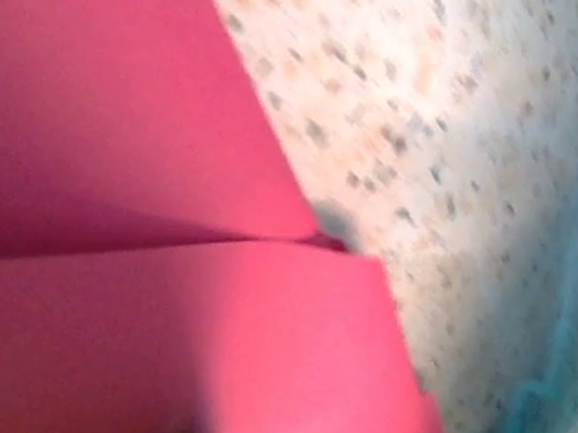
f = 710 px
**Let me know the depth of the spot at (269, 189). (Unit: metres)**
~0.091 metres

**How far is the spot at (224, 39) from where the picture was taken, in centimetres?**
~8.1 centimetres

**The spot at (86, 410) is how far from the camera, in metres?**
~0.075 metres

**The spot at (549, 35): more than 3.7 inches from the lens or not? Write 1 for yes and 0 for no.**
1

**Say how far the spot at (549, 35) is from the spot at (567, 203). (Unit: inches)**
~1.6 inches

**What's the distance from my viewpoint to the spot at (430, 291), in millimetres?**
~131 millimetres

